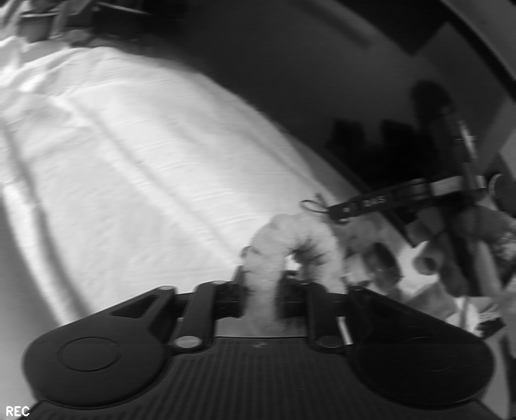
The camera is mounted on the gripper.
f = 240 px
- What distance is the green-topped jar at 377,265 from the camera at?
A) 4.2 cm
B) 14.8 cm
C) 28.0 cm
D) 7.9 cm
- C
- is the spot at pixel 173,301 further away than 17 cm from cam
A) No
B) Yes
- A
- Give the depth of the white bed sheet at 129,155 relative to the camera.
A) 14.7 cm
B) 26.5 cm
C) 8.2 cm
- B
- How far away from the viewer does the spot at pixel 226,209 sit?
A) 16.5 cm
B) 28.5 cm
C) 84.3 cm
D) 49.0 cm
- B
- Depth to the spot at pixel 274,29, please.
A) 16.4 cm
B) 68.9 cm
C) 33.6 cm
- C
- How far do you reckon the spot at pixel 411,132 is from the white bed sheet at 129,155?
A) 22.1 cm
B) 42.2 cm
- B
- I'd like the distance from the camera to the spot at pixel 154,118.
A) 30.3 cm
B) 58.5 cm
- A
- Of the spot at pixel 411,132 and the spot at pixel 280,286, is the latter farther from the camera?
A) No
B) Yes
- A
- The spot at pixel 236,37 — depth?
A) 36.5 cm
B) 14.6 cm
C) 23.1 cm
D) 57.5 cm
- A
